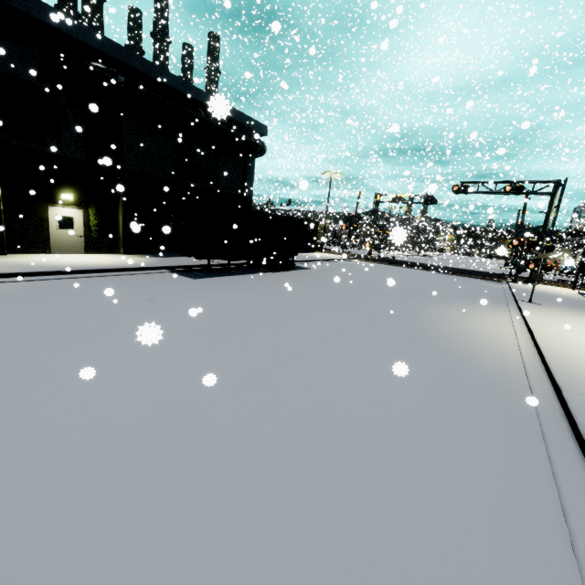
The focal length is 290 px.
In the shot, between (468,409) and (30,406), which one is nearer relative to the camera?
(30,406)

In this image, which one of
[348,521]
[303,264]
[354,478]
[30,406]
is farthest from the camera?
[303,264]

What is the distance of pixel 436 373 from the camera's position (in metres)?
6.41

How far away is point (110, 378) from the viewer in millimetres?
4848

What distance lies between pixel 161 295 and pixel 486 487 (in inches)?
394

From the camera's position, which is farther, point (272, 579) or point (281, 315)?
point (281, 315)

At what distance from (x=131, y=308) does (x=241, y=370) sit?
4918mm

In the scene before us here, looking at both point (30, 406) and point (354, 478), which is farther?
point (30, 406)

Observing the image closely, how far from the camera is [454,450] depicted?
4027 mm

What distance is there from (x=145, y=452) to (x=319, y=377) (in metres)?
3.17

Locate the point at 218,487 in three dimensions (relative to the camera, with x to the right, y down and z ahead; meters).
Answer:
(-0.77, 2.04, 3.06)

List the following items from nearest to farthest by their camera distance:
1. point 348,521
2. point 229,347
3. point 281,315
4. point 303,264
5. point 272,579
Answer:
point 272,579
point 348,521
point 229,347
point 281,315
point 303,264

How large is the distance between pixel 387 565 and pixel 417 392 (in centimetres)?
337

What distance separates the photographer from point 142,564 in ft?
7.61

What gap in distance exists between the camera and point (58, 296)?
29.5 feet

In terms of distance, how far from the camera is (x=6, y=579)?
214 cm

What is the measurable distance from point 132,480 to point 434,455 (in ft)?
12.0

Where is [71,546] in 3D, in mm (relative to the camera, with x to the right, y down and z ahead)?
(-1809, 2078, 2396)

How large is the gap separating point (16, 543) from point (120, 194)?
708 inches

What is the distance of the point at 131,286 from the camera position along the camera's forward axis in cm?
1120

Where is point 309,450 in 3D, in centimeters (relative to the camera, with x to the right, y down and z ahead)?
(22, 201, 373)

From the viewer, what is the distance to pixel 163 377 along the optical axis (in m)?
5.06

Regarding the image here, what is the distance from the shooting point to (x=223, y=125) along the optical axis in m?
20.0
